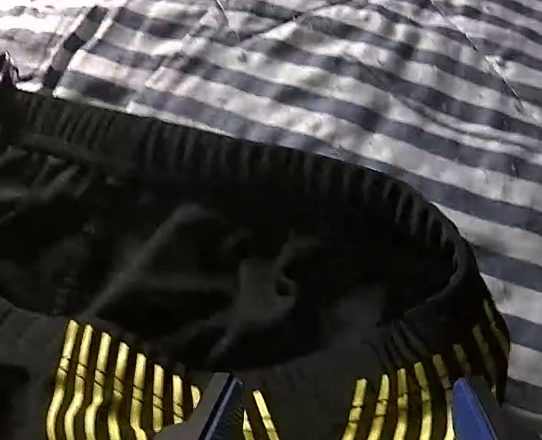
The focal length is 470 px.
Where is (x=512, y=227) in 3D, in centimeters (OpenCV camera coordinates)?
(8.8, 0.2, 15.6)

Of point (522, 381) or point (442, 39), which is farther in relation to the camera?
point (442, 39)

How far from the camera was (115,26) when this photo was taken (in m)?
0.221

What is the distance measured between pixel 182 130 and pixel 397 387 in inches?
4.33

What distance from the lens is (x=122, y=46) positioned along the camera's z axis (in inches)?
8.37

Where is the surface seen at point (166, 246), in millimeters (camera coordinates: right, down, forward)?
(-34, 8, 152)

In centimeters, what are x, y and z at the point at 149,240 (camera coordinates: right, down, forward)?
(-4.1, 0.6, 15.5)

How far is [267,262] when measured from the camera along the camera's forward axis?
0.150 meters

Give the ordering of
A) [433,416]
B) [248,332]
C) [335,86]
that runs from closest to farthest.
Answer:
1. [433,416]
2. [248,332]
3. [335,86]

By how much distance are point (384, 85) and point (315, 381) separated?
0.126 meters

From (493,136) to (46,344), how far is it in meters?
0.182

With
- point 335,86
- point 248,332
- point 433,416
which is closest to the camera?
point 433,416

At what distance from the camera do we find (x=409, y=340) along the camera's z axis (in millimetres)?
114

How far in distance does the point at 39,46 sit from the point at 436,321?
24.1 centimetres

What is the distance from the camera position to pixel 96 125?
0.171 metres

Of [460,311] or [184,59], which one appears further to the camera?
[184,59]

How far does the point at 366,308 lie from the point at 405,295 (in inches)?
0.50

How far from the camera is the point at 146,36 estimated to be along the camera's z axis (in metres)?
0.213

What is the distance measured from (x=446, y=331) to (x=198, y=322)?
0.075 m

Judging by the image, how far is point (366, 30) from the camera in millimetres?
200

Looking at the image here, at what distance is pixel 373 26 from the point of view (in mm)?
201

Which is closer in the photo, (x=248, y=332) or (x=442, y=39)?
(x=248, y=332)

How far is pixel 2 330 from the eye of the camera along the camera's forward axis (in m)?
0.140
